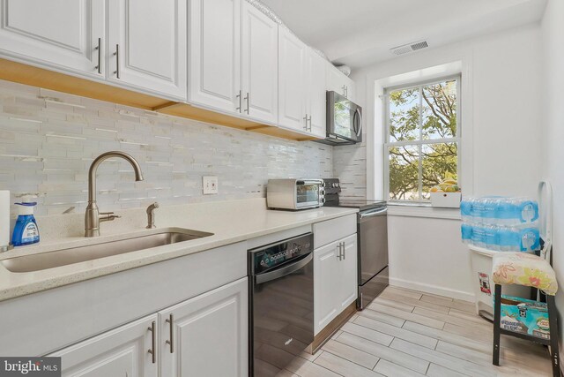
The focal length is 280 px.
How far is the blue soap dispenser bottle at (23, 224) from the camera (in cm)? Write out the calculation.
Edge pixels: (26, 201), (25, 245)
Physical size ≈ 17.0 cm
Size in pixels = √((26 − 25)² + (245 − 201)²) = 44 px
Distance from the camera = focal length × physical size ÷ size in pixels = 280 × 17.0 ÷ 44 = 108.2 cm
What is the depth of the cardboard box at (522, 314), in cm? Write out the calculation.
Edge pixels: (500, 311), (548, 321)
Physical size ≈ 31.2 cm
Size in pixels = √((548 − 500)² + (321 − 311)²) = 49 px
Distance from the camera = focal length × physical size ÷ size in pixels = 280 × 31.2 ÷ 49 = 178.3 cm
